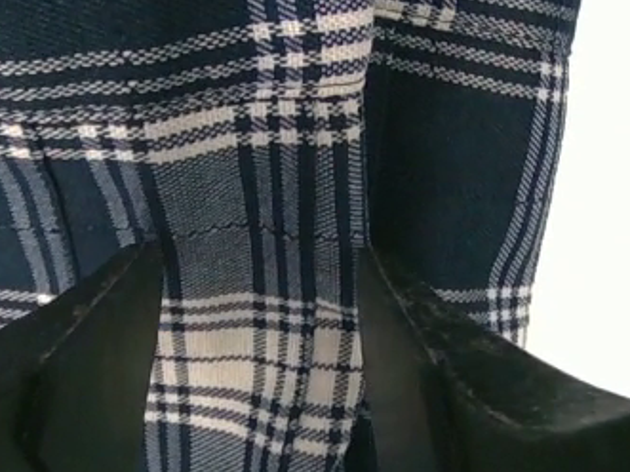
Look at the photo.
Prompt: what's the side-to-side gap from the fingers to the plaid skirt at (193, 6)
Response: Left: 10 mm

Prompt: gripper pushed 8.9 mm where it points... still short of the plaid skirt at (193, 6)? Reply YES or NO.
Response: YES

